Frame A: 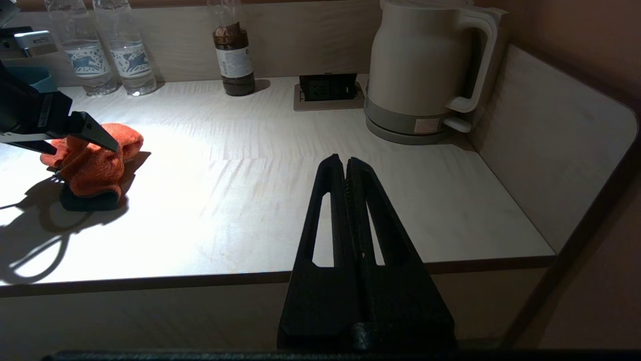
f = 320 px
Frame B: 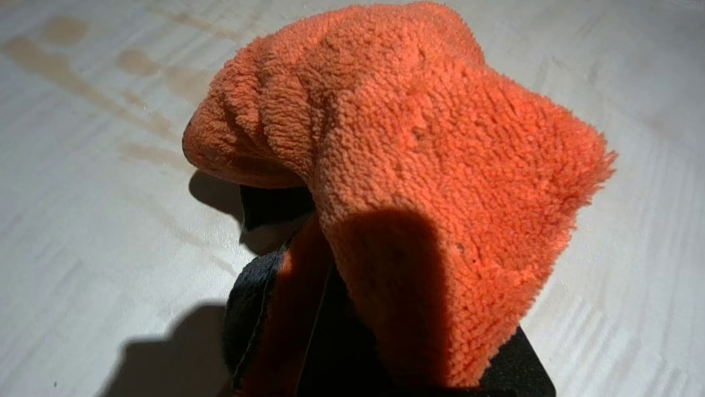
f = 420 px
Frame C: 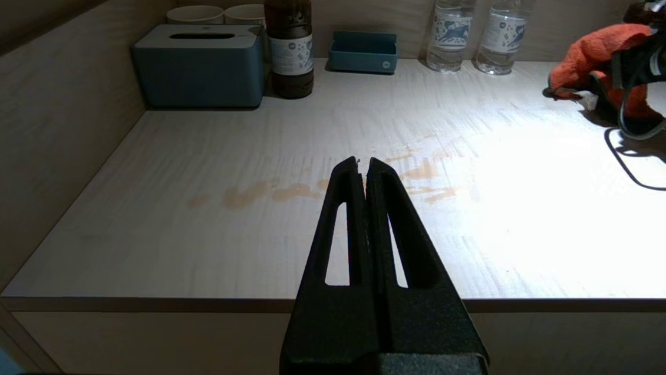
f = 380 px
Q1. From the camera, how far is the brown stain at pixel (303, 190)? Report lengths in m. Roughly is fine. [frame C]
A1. roughly 0.41 m

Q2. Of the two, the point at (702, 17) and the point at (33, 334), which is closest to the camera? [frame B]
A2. the point at (33, 334)

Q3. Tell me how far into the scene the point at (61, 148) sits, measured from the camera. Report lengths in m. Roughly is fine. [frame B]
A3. roughly 0.20 m

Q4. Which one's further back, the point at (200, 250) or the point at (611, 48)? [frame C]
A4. the point at (611, 48)

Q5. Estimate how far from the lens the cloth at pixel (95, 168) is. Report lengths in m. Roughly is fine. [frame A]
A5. roughly 0.40 m

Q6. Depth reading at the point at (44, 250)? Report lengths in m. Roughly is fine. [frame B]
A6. roughly 0.19 m

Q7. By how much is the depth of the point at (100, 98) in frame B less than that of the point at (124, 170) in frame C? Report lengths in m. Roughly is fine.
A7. 0.22 m

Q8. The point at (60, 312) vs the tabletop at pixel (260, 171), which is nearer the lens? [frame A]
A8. the point at (60, 312)

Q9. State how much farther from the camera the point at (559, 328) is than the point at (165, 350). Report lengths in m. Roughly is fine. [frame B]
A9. roughly 0.03 m

